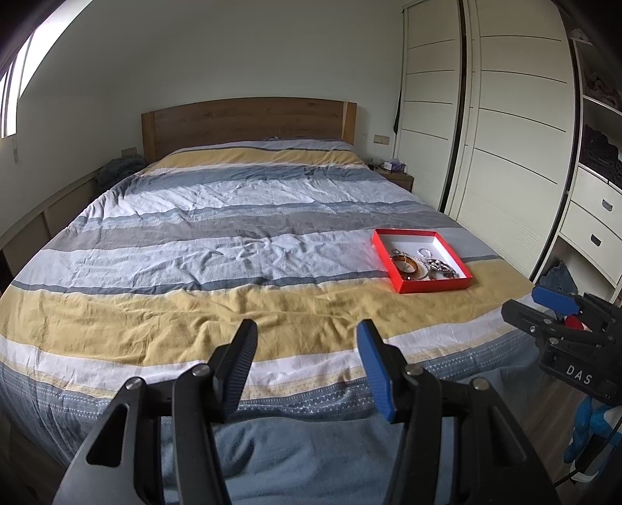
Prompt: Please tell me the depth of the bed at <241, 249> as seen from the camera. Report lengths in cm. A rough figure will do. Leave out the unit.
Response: 56

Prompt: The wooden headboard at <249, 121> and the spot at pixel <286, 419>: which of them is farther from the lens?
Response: wooden headboard at <249, 121>

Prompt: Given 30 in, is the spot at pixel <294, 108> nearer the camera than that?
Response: No.

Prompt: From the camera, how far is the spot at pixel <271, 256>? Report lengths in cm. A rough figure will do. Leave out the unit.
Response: 55

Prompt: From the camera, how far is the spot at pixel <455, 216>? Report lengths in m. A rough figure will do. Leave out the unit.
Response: 1.51

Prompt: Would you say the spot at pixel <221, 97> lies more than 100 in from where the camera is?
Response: No.

